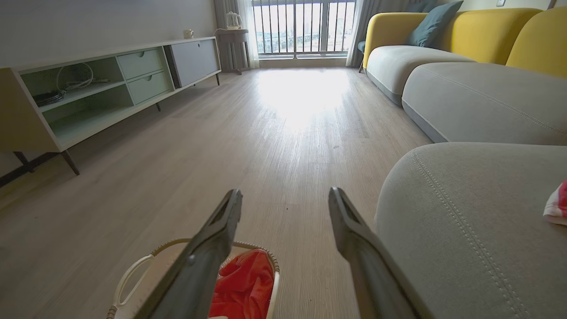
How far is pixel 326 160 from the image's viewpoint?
1081 millimetres

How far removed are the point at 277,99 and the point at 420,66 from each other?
1153 mm

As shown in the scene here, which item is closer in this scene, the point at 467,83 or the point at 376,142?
the point at 467,83

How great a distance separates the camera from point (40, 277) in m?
0.611

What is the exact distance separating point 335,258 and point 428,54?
1.695 metres

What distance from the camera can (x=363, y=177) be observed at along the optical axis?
958 mm

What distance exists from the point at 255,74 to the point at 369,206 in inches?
112.04

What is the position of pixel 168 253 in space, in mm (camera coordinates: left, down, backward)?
(255, 213, -490)

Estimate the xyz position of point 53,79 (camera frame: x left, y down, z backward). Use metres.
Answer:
(1.246, -0.435, -1.140)

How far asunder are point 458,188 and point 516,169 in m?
0.100

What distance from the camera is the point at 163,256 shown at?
0.485 m

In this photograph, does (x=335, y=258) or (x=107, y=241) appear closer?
(x=335, y=258)

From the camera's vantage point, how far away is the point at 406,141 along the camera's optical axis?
1.216 m

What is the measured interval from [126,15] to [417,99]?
224.0 cm

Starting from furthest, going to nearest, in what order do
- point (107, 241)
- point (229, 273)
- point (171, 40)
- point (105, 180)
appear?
point (171, 40)
point (105, 180)
point (107, 241)
point (229, 273)

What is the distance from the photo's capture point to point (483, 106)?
0.774 m

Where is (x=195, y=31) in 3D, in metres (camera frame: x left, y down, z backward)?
(1.073, -1.572, -2.670)

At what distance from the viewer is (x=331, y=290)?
55.1 cm

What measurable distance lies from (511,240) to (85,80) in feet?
5.858

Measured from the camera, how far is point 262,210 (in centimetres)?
80.8

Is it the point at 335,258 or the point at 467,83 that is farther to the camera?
the point at 467,83

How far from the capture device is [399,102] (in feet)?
5.364

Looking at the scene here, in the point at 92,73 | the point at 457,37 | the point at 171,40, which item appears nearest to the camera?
the point at 92,73
